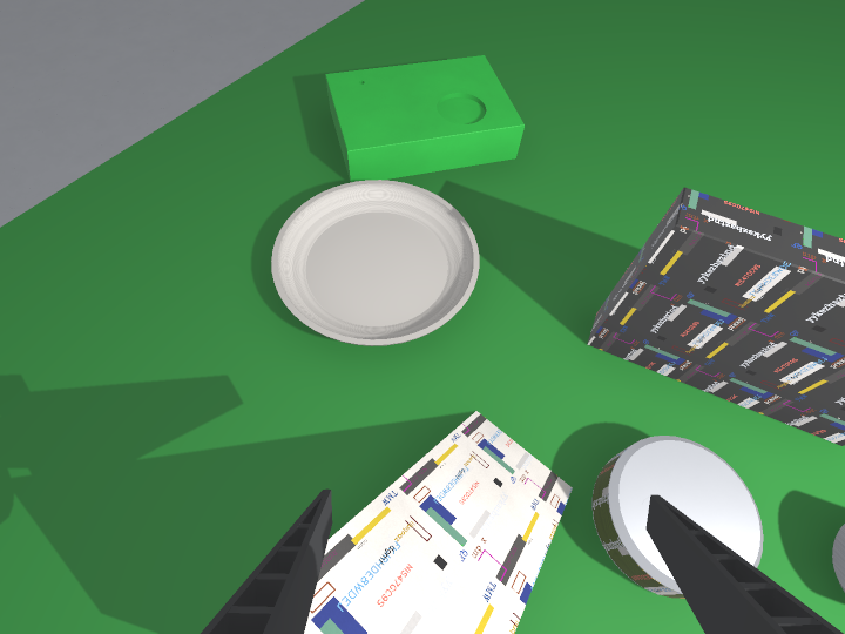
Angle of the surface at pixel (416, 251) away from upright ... 90°
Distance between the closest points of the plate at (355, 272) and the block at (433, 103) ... 0.017 meters
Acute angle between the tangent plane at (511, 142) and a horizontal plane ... 90°
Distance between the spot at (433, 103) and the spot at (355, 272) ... 0.180 meters
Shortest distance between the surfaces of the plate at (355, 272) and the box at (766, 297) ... 0.092 meters
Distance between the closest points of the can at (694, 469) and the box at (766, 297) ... 0.056 meters
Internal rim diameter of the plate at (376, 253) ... 0.149 meters
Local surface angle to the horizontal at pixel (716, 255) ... 90°
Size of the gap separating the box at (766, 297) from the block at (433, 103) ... 0.176 meters
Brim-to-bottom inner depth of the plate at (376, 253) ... 0.014 meters
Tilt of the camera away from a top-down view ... 31°
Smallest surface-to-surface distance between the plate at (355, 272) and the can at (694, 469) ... 0.137 meters
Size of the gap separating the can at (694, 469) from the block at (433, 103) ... 0.278 meters
